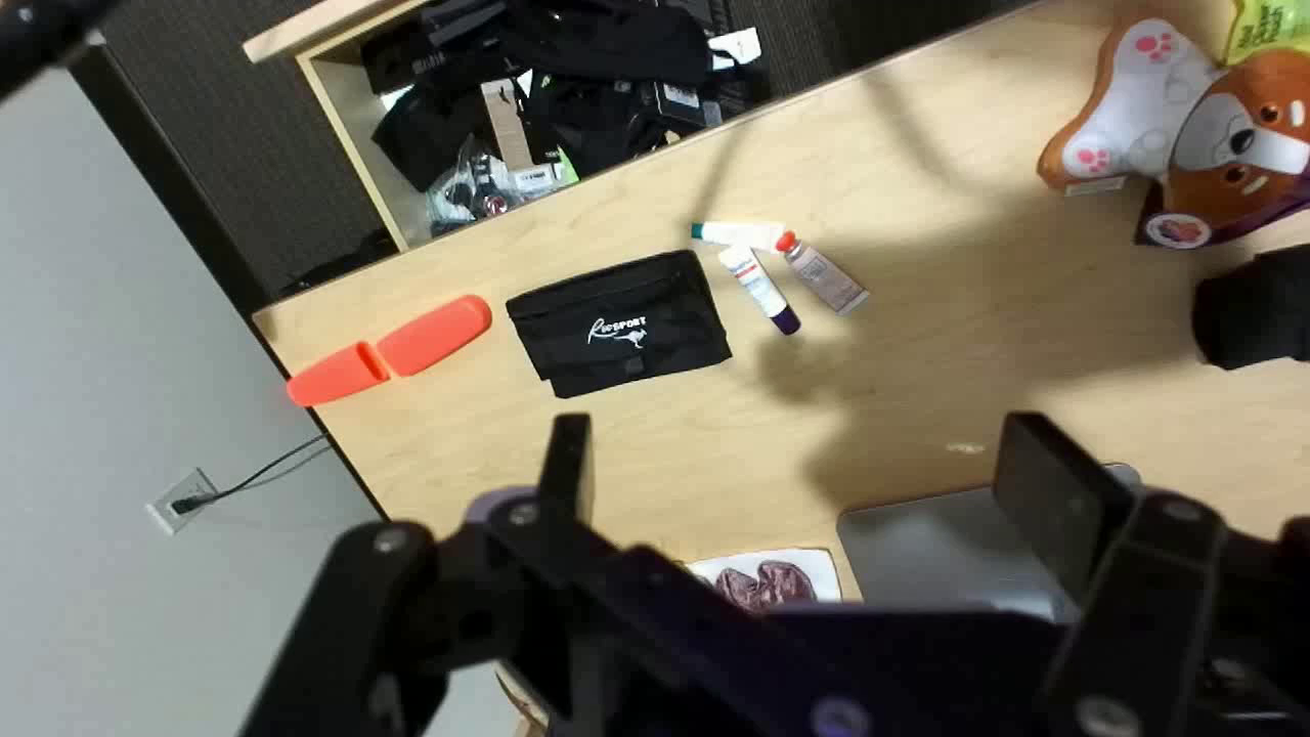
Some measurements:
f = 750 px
Prompt: To tow the plush toy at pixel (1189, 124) closer to the centre of the photo, which side of it should the rope be tied to, right or left?
[A] right
[B] left
Response: [B] left

Prompt: From the camera's view, would pushing the plush toy on its right side make it slide toward the black pouch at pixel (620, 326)?
[A] yes
[B] no
Response: [A] yes

